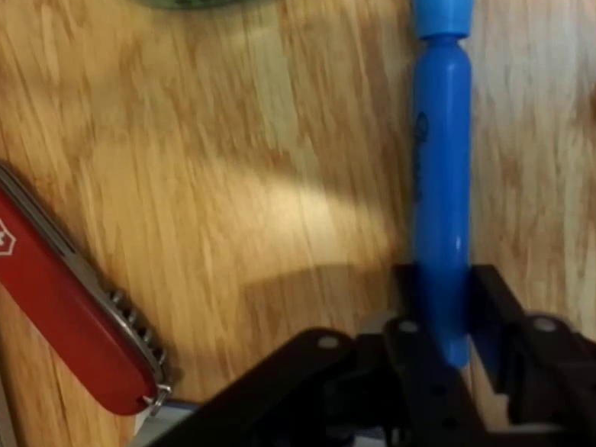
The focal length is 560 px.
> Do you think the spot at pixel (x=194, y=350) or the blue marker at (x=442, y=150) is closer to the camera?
Looks like the blue marker at (x=442, y=150).
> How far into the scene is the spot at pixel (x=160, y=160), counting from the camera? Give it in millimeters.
The spot at pixel (x=160, y=160) sits about 182mm away.
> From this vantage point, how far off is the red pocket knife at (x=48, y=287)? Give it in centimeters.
The red pocket knife at (x=48, y=287) sits about 17.0cm away.
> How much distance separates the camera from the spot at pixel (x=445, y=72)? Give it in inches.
Maybe 6.2in.
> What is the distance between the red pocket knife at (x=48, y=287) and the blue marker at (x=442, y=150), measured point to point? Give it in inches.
approx 4.8in
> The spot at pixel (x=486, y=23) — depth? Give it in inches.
6.7in or so.
